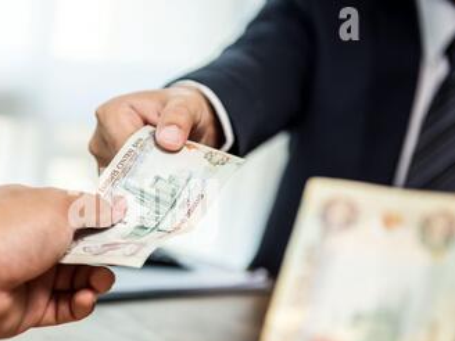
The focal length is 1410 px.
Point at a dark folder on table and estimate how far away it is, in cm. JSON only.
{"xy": [182, 279], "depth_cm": 122.2}
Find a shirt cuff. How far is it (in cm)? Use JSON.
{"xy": [217, 110], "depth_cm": 103.4}
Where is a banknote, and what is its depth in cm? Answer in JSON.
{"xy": [153, 198], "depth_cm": 90.2}
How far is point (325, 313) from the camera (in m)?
0.832
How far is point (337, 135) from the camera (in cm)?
129.2
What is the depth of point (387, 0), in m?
1.229
